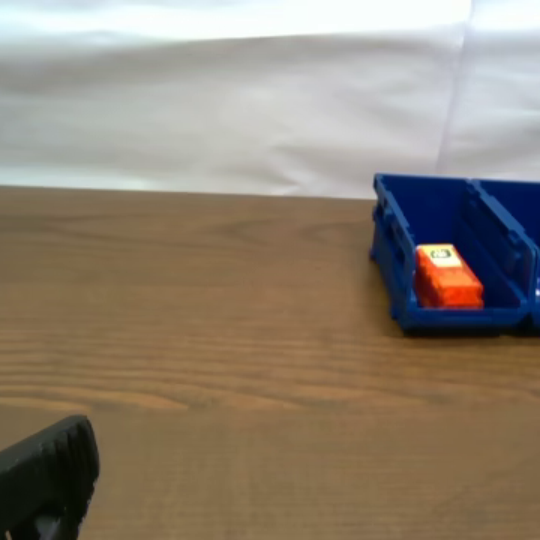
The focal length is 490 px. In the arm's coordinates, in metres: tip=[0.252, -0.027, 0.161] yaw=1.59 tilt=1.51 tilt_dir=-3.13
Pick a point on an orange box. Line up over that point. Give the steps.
Orange box: at (449, 287)
Where the gripper would land: below the image
Error right in the image ≈ 0.096 m
Error up in the image ≈ 0.268 m
Image right, in the arm's axes = (cos(yaw), sin(yaw)) = (cos(1.59), sin(1.59)) = (-0.019, 1.000)
Image up, in the arm's axes = (-sin(yaw), cos(yaw)) = (-1.000, -0.019)
Move = error right · image right + error up · image up = 0.096 · (-0.019, 1.000) + 0.268 · (-1.000, -0.019) = (-0.270, 0.091) m
Goal = tip + move = (0.252, -0.027) + (-0.270, 0.091) = (-0.018, 0.064) m
Distance to move = √((-0.270)² + 0.091²) = 0.285 m
Lined up before moving (within 0.02 m)? 0.285 ≥ 0.02, so no
